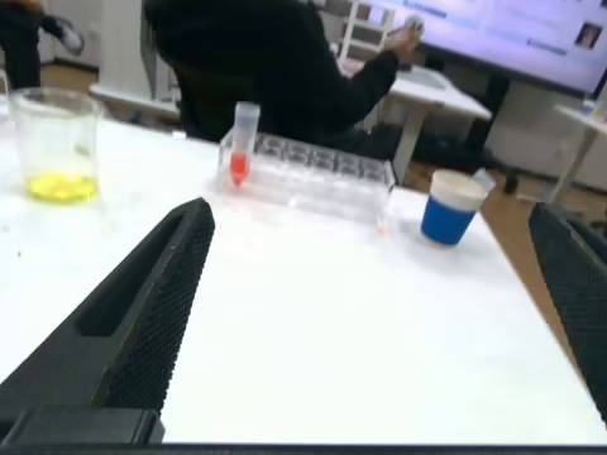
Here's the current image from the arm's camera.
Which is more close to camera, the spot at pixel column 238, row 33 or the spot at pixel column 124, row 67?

spot at pixel column 238, row 33

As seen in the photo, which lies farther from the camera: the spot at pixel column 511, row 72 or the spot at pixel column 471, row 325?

spot at pixel column 511, row 72

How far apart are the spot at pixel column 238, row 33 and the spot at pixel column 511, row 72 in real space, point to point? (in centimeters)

257.6

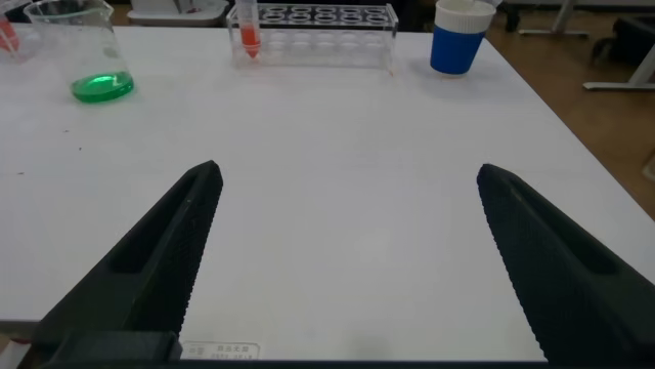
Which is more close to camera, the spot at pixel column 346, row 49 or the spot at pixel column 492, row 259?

spot at pixel column 492, row 259

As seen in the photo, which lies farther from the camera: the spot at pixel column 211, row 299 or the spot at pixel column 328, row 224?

spot at pixel column 328, row 224

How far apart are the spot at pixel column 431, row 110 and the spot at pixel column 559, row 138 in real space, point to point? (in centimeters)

14.9

